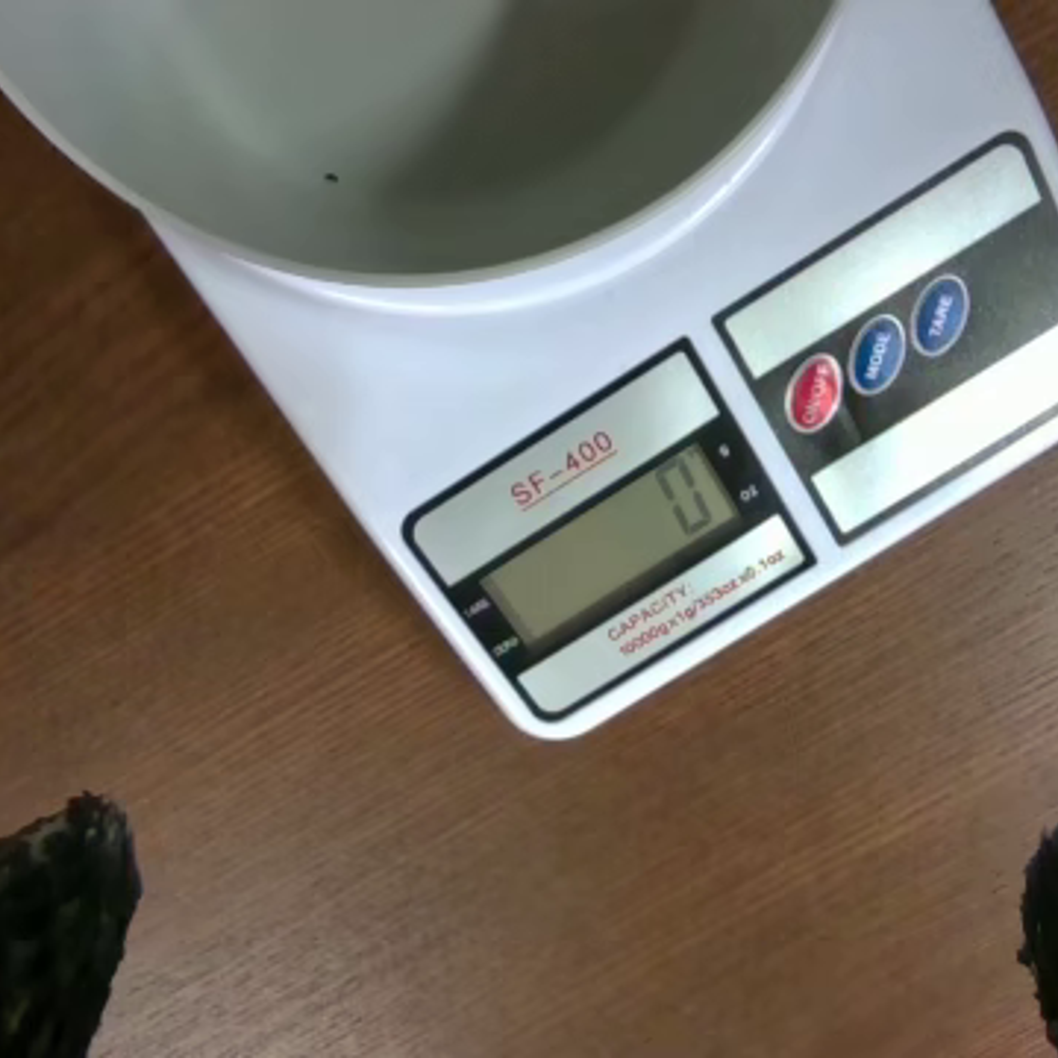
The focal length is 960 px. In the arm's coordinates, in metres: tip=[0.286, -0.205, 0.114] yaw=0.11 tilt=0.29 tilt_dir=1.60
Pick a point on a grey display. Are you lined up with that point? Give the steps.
Grey display: at (671, 509)
Spot straight below the gripper: (580, 608)
Offset right in the picture ~ 0.018 m
Offset up in the picture ~ 0.021 m
Picture right, in the arm's axes = (cos(yaw), sin(yaw)) = (cos(0.11), sin(0.11)) = (0.994, 0.110)
Picture up, in the arm's axes = (-sin(yaw), cos(yaw)) = (-0.110, 0.994)
Move = offset right * picture right + offset up * picture up = 0.018 * (0.994, 0.110) + 0.021 * (-0.110, 0.994) = (0.016, 0.023) m
Goal = tip + move = (0.286, -0.205) + (0.016, 0.023) = (0.302, -0.182) m
Length of the move = sqrt(0.016**2 + 0.023**2) = 0.028 m
Lined up (within 0.02 m)? 0.028 >= 0.02, so no
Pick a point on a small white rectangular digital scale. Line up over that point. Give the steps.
Small white rectangular digital scale: at (627, 445)
Spot straight below the gripper: (580, 608)
Offset right in the picture ~ 0.009 m
Offset up in the picture ~ 0.034 m
Picture right, in the arm's axes = (cos(yaw), sin(yaw)) = (cos(0.11), sin(0.11)) = (0.994, 0.110)
Picture up, in the arm's axes = (-sin(yaw), cos(yaw)) = (-0.110, 0.994)
Move = offset right * picture right + offset up * picture up = 0.009 * (0.994, 0.110) + 0.034 * (-0.110, 0.994) = (0.005, 0.035) m
Goal = tip + move = (0.286, -0.205) + (0.005, 0.035) = (0.291, -0.170) m
Length of the move = sqrt(0.005**2 + 0.035**2) = 0.035 m
Lined up before the move (within 0.02 m)? 0.035 >= 0.02, so no
